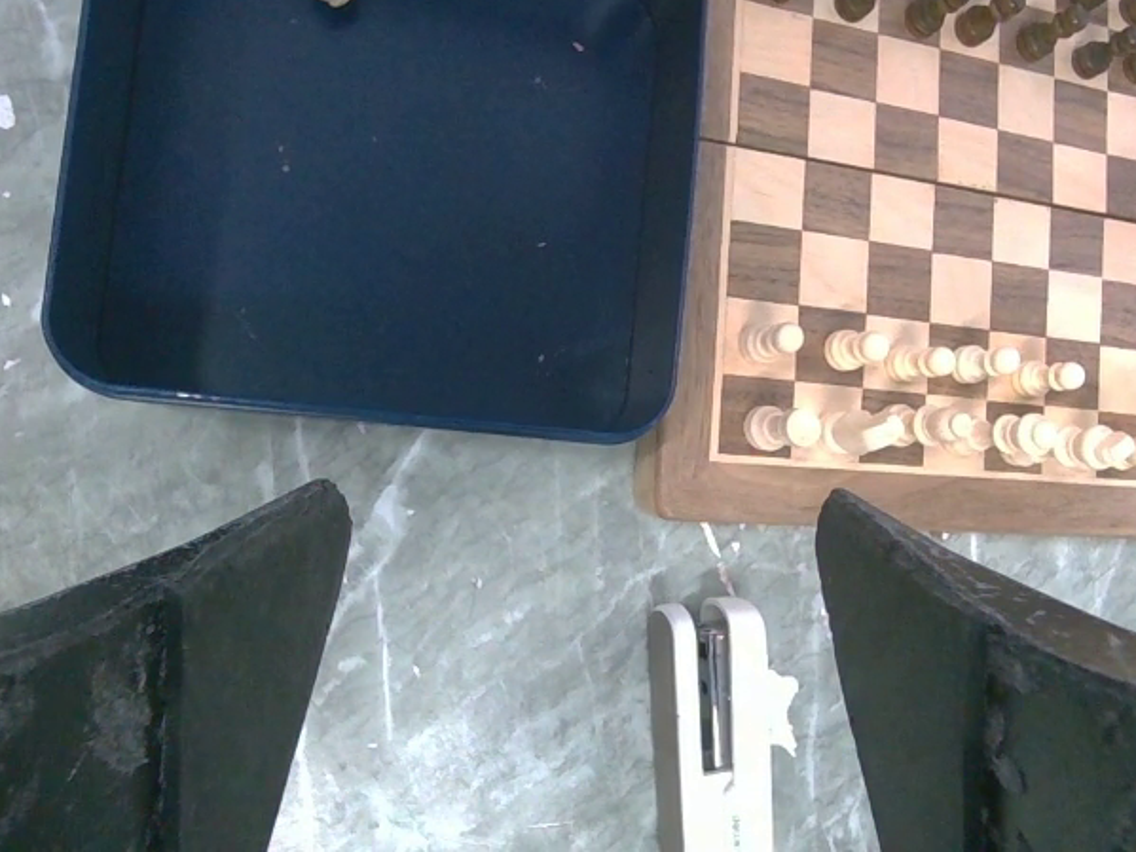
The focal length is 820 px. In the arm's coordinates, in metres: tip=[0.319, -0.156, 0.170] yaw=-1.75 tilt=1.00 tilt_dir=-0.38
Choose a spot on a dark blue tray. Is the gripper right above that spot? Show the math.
Dark blue tray: at (376, 196)
Where the gripper would land: (468, 480)
Offset right in the picture ~ -0.036 m
Offset up in the picture ~ 0.103 m
Picture right, in the arm's axes = (cos(yaw), sin(yaw)) = (cos(-1.75), sin(-1.75)) = (-0.178, -0.984)
Picture up, in the arm's axes = (-sin(yaw), cos(yaw)) = (0.984, -0.178)
Move = offset right * picture right + offset up * picture up = -0.036 * (-0.178, -0.984) + 0.103 * (0.984, -0.178) = (0.108, 0.017) m
New position = tip + move = (0.319, -0.156) + (0.108, 0.017) = (0.427, -0.139) m
Distance to move = sqrt(0.108**2 + 0.017**2) = 0.109 m
Lined up (within 0.02 m)? 0.109 >= 0.02, so no
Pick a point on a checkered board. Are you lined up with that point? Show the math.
Checkered board: at (867, 97)
Where the gripper would land: (468, 480)
Offset right in the picture ~ 0.154 m
Offset up in the picture ~ 0.157 m
Picture right, in the arm's axes = (cos(yaw), sin(yaw)) = (cos(-1.75), sin(-1.75)) = (-0.178, -0.984)
Picture up, in the arm's axes = (-sin(yaw), cos(yaw)) = (0.984, -0.178)
Move = offset right * picture right + offset up * picture up = 0.154 * (-0.178, -0.984) + 0.157 * (0.984, -0.178) = (0.127, -0.179) m
New position = tip + move = (0.319, -0.156) + (0.127, -0.179) = (0.446, -0.335) m
Distance to move = sqrt(0.127**2 + (-0.179)**2) = 0.219 m
Lined up (within 0.02 m)? 0.219 >= 0.02, so no
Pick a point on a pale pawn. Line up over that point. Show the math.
Pale pawn: at (858, 348)
Where the gripper would land: (468, 480)
Offset right in the picture ~ 0.137 m
Offset up in the picture ~ 0.050 m
Picture right, in the arm's axes = (cos(yaw), sin(yaw)) = (cos(-1.75), sin(-1.75)) = (-0.178, -0.984)
Picture up, in the arm's axes = (-sin(yaw), cos(yaw)) = (0.984, -0.178)
Move = offset right * picture right + offset up * picture up = 0.137 * (-0.178, -0.984) + 0.050 * (0.984, -0.178) = (0.025, -0.144) m
New position = tip + move = (0.319, -0.156) + (0.025, -0.144) = (0.344, -0.300) m
Distance to move = sqrt(0.025**2 + (-0.144)**2) = 0.146 m
Lined up before the move (within 0.02 m)? 0.146 >= 0.02, so no
